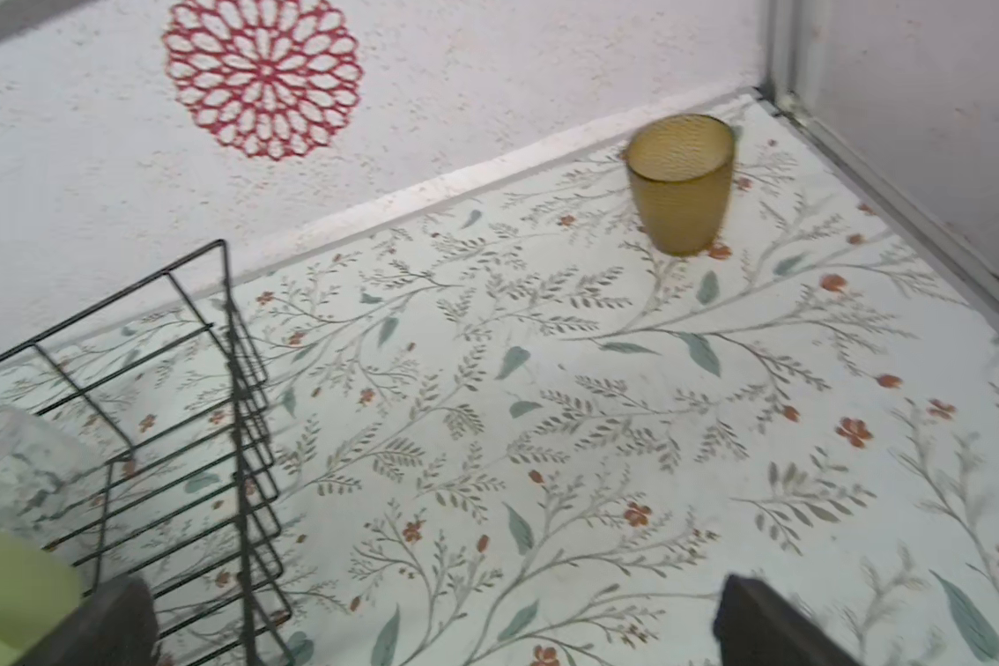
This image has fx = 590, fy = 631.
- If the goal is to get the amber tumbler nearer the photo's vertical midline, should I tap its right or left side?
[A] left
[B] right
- [B]
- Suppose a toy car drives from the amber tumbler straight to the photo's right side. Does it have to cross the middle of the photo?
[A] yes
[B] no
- [B]
